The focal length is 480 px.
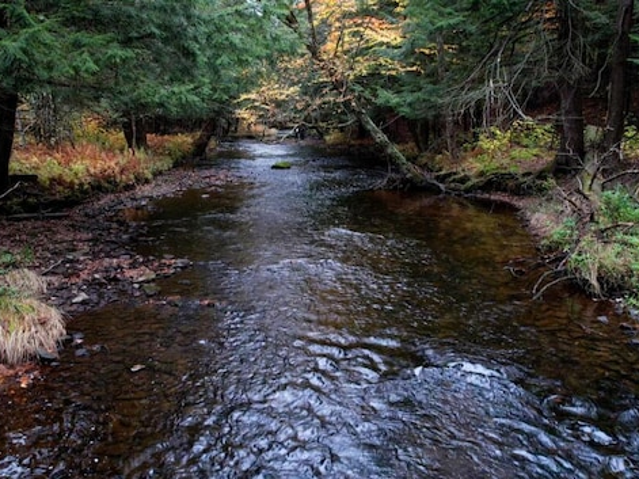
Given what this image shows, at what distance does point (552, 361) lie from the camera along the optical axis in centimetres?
601

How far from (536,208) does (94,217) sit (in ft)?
39.6

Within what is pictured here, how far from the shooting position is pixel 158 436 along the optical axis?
4430 millimetres

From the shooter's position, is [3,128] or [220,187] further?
[220,187]

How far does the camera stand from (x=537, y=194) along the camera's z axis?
15.4 m

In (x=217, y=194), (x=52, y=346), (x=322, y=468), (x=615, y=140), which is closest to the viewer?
(x=322, y=468)

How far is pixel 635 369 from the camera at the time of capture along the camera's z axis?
5865 mm

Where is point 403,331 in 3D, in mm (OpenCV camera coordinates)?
(1160, 1284, 6743)

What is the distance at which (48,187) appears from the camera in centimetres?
1357

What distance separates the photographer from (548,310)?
297 inches

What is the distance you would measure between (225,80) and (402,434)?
1958 centimetres

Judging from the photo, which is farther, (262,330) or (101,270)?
(101,270)

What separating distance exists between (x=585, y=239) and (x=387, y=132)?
2456 centimetres

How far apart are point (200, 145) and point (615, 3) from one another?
21590 millimetres

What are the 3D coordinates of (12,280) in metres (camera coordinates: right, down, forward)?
(-4.74, 0.63, 7.07)

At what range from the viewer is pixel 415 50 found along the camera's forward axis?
2014cm

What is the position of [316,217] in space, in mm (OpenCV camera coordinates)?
(-94, -627, 13817)

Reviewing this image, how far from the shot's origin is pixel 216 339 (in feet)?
20.8

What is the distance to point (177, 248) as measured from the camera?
1048 centimetres

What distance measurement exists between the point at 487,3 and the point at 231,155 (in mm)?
22575

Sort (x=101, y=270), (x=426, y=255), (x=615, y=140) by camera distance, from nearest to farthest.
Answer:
1. (x=101, y=270)
2. (x=426, y=255)
3. (x=615, y=140)

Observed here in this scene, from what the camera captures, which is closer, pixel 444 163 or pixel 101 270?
pixel 101 270

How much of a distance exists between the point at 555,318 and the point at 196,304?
5.41 m
